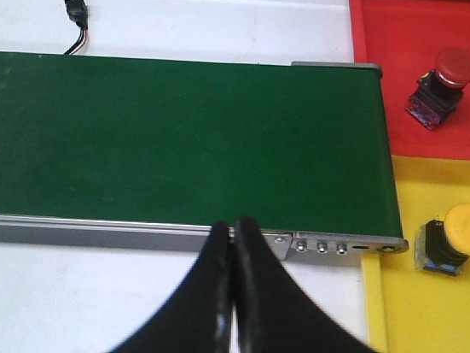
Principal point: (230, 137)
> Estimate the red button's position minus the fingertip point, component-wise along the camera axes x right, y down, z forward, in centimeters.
(18.7, -9.2, 23.7)
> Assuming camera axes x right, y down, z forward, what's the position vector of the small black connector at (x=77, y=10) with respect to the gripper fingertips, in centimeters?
(-17.6, -17.5, 35.9)
